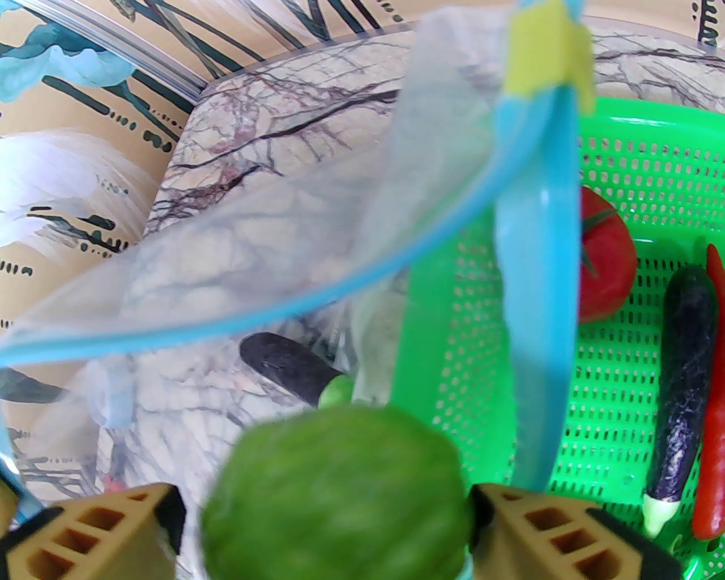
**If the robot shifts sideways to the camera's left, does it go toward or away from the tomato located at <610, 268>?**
Away from.

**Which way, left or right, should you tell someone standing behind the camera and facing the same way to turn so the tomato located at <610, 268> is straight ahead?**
Right.

